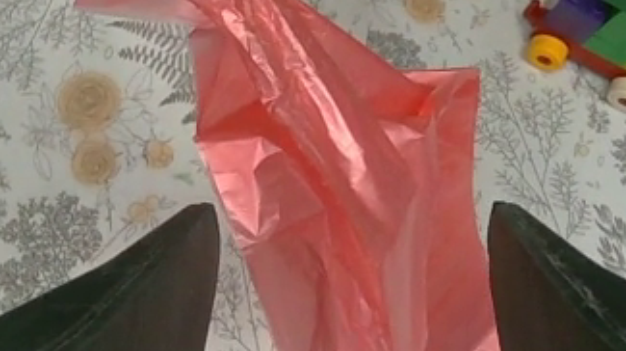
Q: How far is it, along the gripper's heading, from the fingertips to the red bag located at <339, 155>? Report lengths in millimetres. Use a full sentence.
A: In the gripper's forward direction, the gap from the tips to the red bag located at <339, 155> measures 28 millimetres.
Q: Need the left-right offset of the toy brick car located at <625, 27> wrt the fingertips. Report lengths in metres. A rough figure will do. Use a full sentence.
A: The off-center distance of the toy brick car located at <625, 27> from the gripper centerline is 0.17 metres right.
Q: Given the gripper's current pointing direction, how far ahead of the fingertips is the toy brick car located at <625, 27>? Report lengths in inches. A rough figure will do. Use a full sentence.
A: The forward distance from the fingertips along the gripper's pointing direction to the toy brick car located at <625, 27> is 11 inches.
